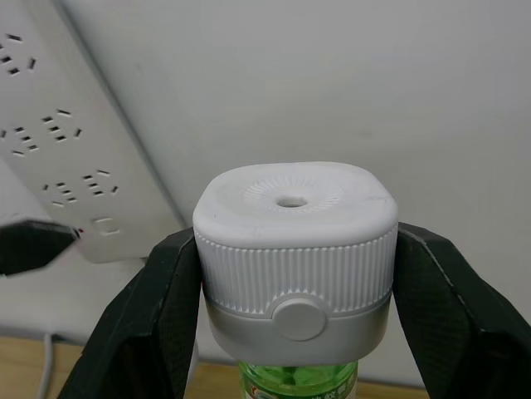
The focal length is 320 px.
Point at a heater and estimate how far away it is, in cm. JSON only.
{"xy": [296, 262], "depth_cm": 7.4}
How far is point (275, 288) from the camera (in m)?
0.08
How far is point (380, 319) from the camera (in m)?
0.09
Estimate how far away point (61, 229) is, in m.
0.17
